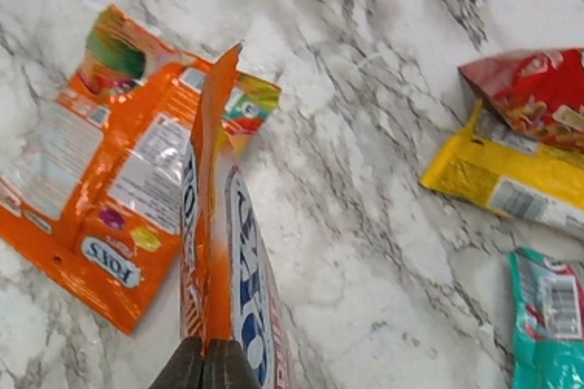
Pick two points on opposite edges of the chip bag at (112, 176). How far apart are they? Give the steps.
Real size ~ 16.5 cm
Edge pixels: (47, 274), (195, 55)
Size in the image = sqrt((195 - 47)**2 + (274 - 55)**2) = 264 px
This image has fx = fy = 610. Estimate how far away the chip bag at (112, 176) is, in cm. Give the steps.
Distance = focal length * real size / size in the image = 610 * 16.5 / 264 = 38.1 cm
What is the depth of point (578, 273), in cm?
34.1
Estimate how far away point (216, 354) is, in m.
0.13
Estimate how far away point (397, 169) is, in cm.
39.3
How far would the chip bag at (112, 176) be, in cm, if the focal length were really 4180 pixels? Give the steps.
Distance = focal length * real size / size in the image = 4180 * 16.5 / 264 = 261.2 cm
